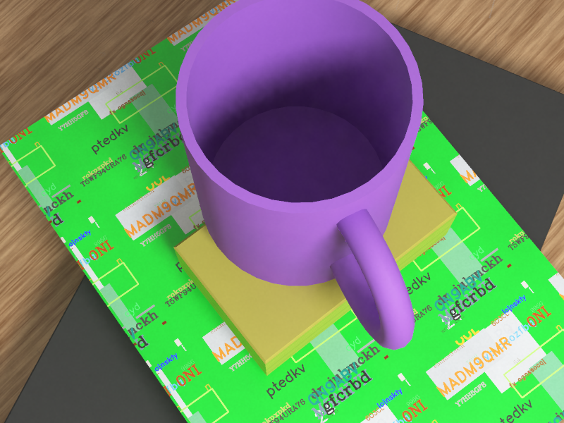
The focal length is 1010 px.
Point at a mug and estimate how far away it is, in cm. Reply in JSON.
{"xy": [304, 141], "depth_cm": 36.7}
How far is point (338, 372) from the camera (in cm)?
37.4
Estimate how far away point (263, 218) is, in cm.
28.5
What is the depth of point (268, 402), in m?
0.371
